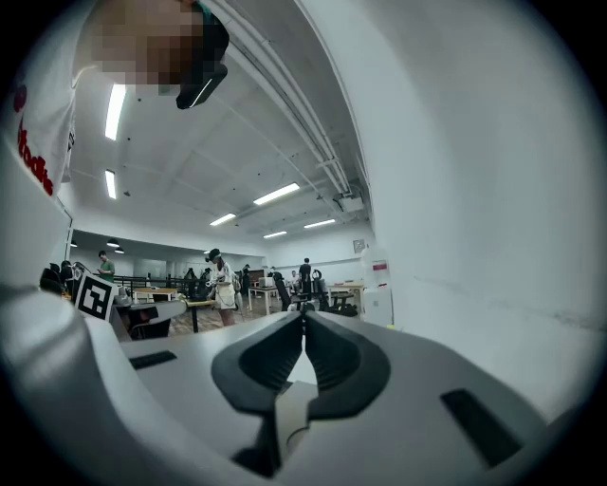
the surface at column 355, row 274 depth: 4.873 metres
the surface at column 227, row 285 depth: 2.059 metres
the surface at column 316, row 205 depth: 4.596 metres
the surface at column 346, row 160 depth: 2.814 metres
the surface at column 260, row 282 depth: 3.900 metres
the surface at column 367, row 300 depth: 1.356 metres
